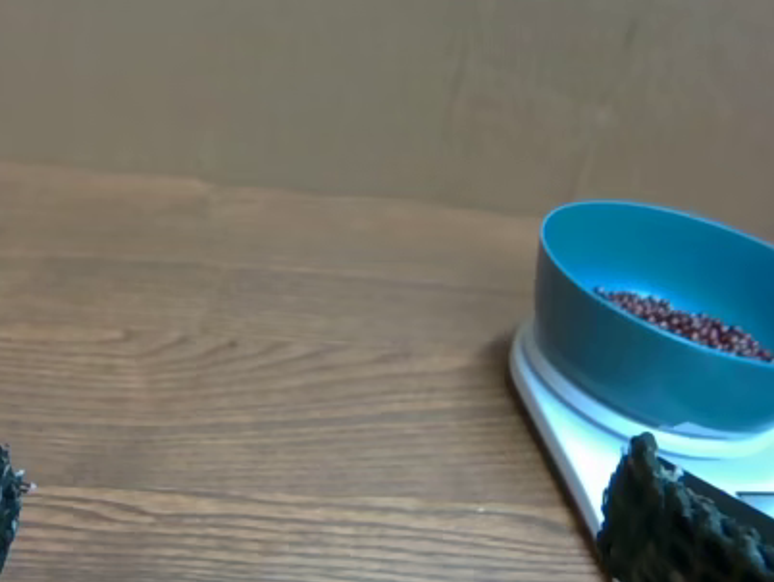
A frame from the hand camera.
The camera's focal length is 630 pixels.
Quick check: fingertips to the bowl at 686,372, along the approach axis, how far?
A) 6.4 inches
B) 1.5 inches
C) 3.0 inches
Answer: A)
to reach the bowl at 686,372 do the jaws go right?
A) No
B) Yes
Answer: B)
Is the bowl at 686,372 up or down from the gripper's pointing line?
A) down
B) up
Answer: A)
